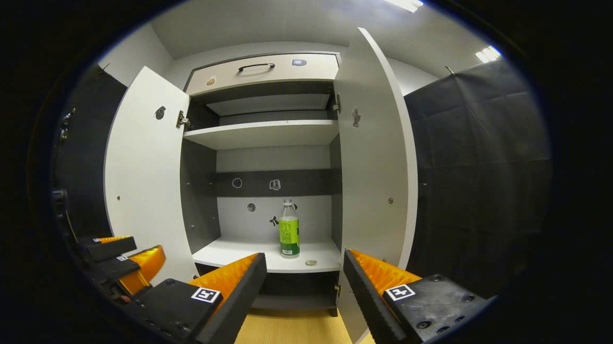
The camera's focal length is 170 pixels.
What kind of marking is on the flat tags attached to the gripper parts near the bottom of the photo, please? Black-and-white square marker patterns
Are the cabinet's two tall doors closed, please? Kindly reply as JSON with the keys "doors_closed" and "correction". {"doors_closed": false, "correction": "The two tall doors are not closed; they are swung open."}
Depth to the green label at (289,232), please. Measured from the camera, the green label at (289,232) is 0.502 m away.
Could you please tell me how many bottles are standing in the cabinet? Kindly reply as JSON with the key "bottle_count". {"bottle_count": 1}
